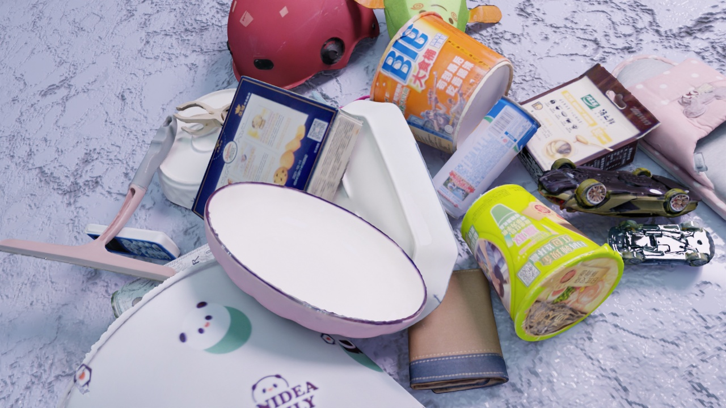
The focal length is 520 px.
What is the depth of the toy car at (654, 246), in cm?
49.7
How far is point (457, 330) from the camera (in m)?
0.491
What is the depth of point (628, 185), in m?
0.490
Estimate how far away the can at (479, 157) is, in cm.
56.6
